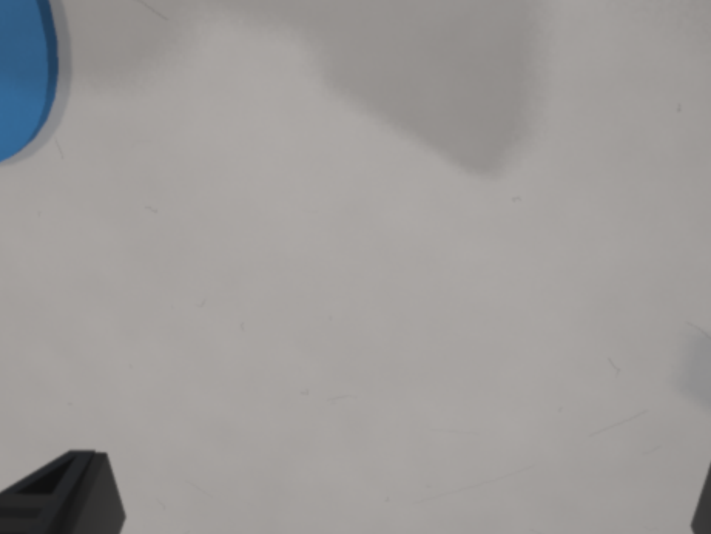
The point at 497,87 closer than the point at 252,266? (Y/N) Y
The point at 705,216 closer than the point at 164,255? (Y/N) Y
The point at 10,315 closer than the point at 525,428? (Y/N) N
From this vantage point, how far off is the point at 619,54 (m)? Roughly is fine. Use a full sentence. Measured from the camera, the point at 619,54 is 0.15 meters away.
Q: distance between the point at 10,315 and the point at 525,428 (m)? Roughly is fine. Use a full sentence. From the point at 10,315 to the point at 525,428 it is 0.17 meters.
